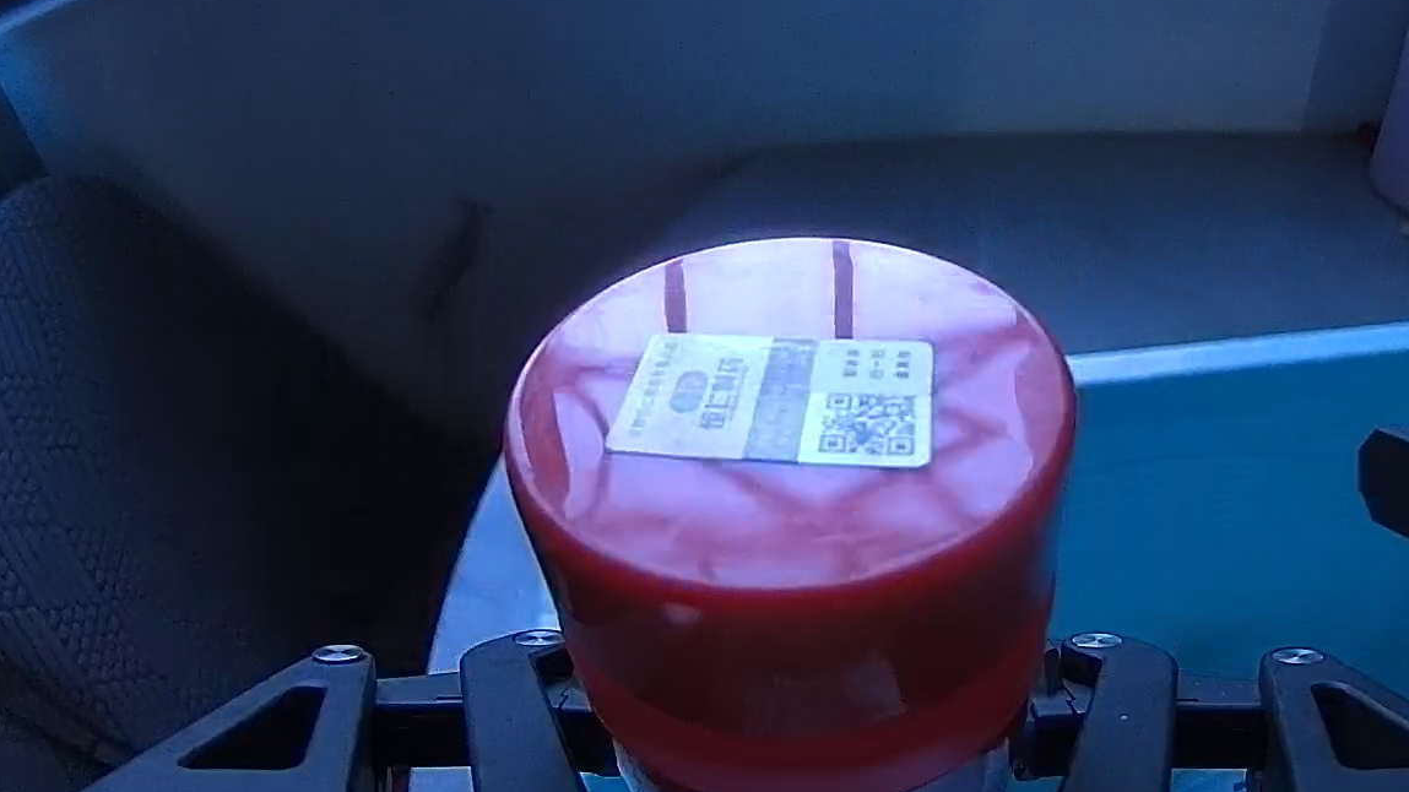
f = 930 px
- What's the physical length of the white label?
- Around 26 millimeters.
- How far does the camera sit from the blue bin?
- Around 266 millimeters.
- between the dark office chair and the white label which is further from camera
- The dark office chair.
